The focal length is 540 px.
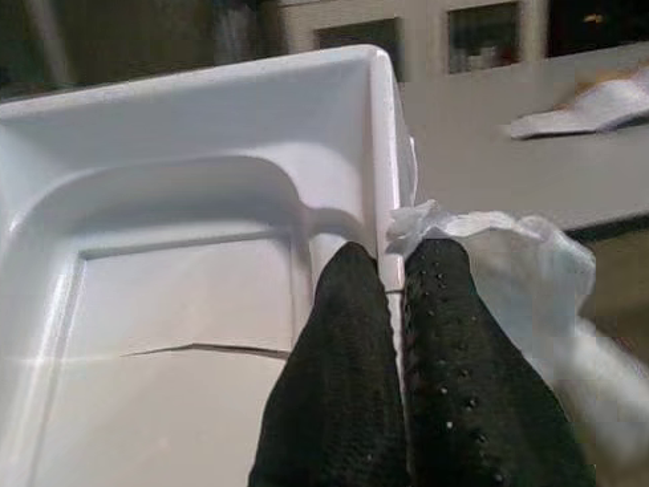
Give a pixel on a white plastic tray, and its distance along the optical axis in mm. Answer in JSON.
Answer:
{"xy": [170, 246], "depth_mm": 135}

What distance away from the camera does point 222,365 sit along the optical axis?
0.385ft

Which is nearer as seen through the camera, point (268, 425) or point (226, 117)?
point (268, 425)

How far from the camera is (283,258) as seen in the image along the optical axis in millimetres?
126

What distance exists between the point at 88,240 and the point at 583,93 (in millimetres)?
622

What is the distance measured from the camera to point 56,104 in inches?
4.82

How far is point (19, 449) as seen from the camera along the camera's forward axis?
12.0cm

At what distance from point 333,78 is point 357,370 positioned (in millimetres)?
72

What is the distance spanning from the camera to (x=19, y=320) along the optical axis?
0.404ft

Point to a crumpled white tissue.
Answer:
[540,312]

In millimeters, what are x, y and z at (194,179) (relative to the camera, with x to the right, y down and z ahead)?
(-30, -15, 126)

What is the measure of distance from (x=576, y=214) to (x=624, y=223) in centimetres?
3.6

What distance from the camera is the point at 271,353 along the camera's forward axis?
116 millimetres

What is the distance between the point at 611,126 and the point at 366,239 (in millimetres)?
596

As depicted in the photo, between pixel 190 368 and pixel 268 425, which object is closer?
pixel 268 425

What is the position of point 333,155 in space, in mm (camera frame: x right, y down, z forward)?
(2, -20, 122)

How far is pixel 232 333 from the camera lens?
0.120 metres

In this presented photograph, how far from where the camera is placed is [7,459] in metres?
0.118
